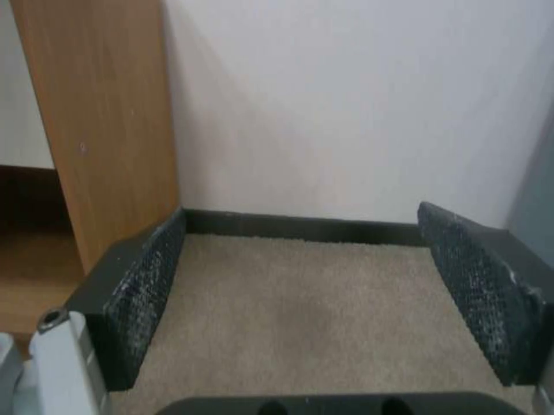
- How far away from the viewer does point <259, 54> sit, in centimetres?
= 59.1
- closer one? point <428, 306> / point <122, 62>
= point <122, 62>
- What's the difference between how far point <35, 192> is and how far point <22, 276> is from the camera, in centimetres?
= 16.1
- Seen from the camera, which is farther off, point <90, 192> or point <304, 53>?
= point <304, 53>
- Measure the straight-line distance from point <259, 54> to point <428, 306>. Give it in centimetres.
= 56.9
